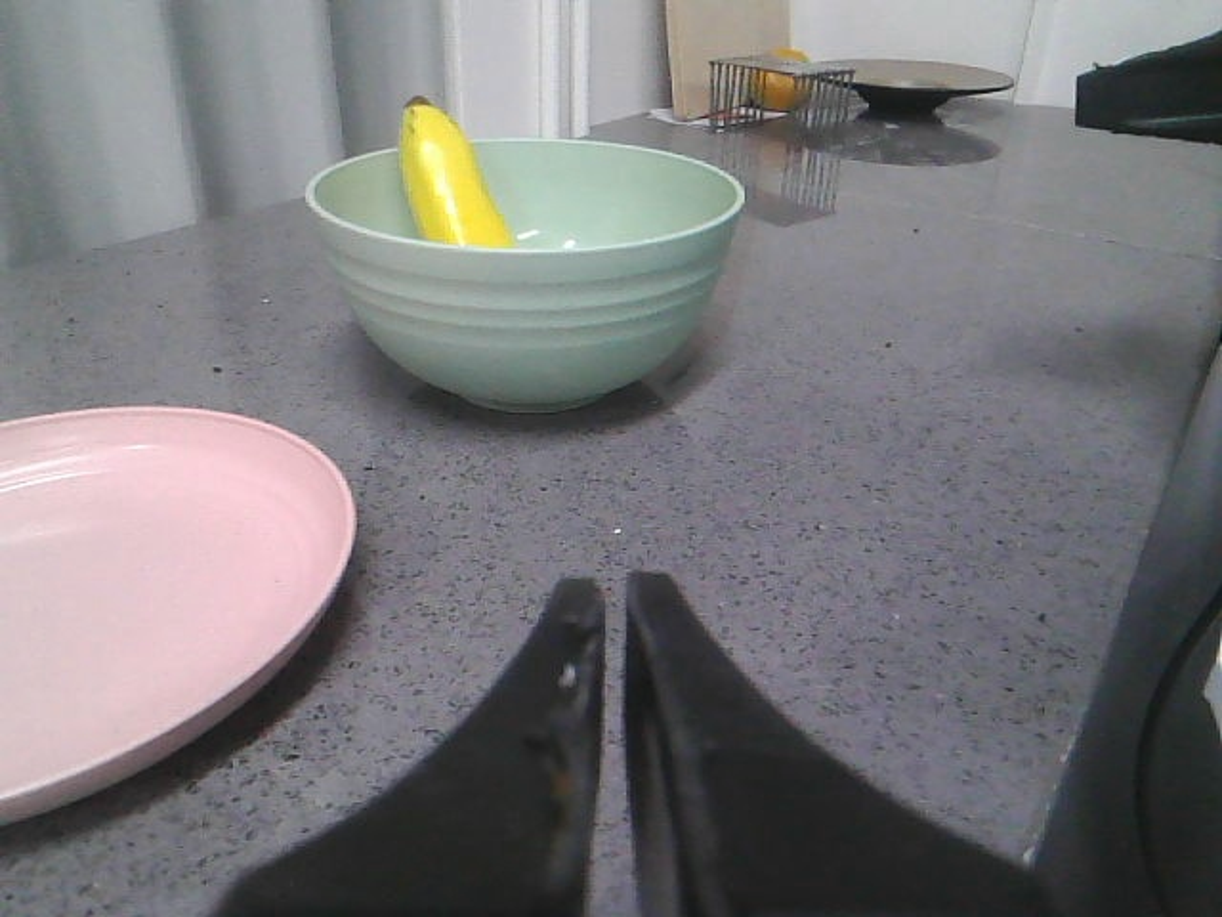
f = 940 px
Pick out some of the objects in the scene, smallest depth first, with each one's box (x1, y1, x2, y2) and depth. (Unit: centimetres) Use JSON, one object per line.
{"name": "pink plate", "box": [0, 407, 355, 823], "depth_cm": 32.2}
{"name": "green bowl", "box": [306, 139, 745, 413], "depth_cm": 35.7}
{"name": "yellow banana", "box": [399, 97, 514, 246], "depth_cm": 45.6}
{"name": "orange fruit", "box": [752, 48, 810, 111], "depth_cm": 110.4}
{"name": "metal wire basket", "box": [708, 55, 853, 130], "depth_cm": 118.2}

